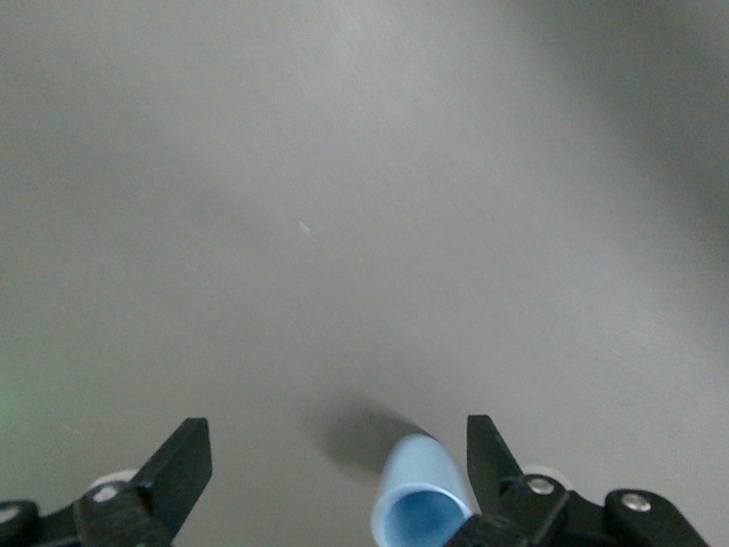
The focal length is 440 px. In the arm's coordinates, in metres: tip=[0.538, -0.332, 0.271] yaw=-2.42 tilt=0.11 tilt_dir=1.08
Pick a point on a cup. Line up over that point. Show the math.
Cup: pixel (436, 484)
Going straight down, the gripper lands at: (386, 307)
Gap right in the picture: about 0.044 m
Gap up in the picture: about -0.118 m
Picture right, in the arm's axes = (cos(yaw), sin(yaw)) = (cos(-2.42), sin(-2.42)) = (-0.751, -0.661)
Picture up, in the arm's axes = (-sin(yaw), cos(yaw)) = (0.661, -0.751)
Move = gap right * picture right + gap up * picture up = 0.044 * (-0.751, -0.661) + (-0.118) * (0.661, -0.751) = (-0.111, 0.060) m
New position = tip + move = (0.538, -0.332) + (-0.111, 0.060) = (0.427, -0.272) m
Distance to move = sqrt((-0.111)^2 + 0.060^2) = 0.126 m
Lined up already (within 0.02 m)? 0.126 >= 0.02, so no
